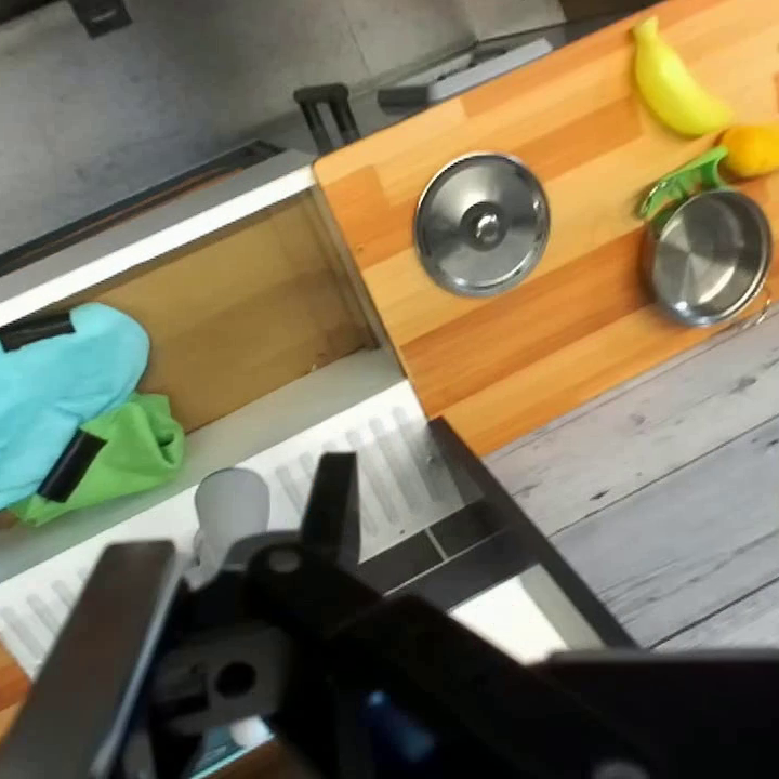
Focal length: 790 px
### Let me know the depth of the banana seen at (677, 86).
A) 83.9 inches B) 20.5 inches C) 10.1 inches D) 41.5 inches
B

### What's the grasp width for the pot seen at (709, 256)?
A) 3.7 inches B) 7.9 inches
A

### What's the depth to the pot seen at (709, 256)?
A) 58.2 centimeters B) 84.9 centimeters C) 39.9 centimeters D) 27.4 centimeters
A

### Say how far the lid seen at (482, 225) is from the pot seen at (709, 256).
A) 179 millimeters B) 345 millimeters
A

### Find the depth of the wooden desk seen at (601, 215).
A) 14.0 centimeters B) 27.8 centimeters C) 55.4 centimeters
C

